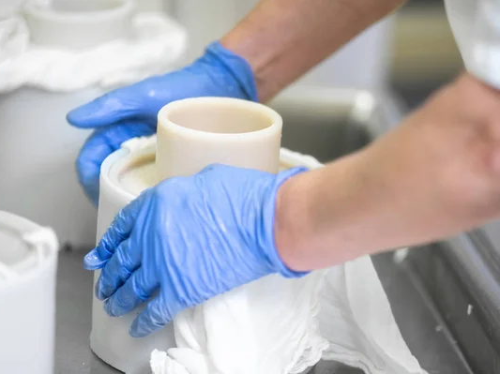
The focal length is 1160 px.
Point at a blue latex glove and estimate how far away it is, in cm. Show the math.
Position in the image: (189, 244)
Endpoints: (96, 294), (304, 169)
Size in the image = √((304 - 96)² + (294 - 169)²) = 243 px
Real size ≈ 18.7 cm
Distance = focal length × real size / size in the image = 1160 × 18.7 / 243 = 89.3 cm
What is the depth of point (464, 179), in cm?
78.7
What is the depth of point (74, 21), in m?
1.138
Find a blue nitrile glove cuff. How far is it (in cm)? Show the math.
Position in the image: (271, 225)
Endpoints: (277, 271), (280, 172)
Size in the image = √((280 - 277)² + (271 - 172)²) = 99 px
Real size ≈ 7.5 cm
Distance = focal length × real size / size in the image = 1160 × 7.5 / 99 = 87.9 cm
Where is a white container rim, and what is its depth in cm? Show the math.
Position in the image: (149, 149)
Endpoints: (102, 164), (322, 164)
Size in the image = 322 - 102 = 220 px
Real size ≈ 19.3 cm
Distance = focal length × real size / size in the image = 1160 × 19.3 / 220 = 101.8 cm
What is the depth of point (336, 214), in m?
0.841
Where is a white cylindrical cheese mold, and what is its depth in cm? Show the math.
Position in the image: (111, 201)
Endpoints: (111, 364), (154, 137)
Size in the image = √((154 - 111)² + (364 - 137)²) = 231 px
Real size ≈ 19.3 cm
Distance = focal length × real size / size in the image = 1160 × 19.3 / 231 = 96.9 cm
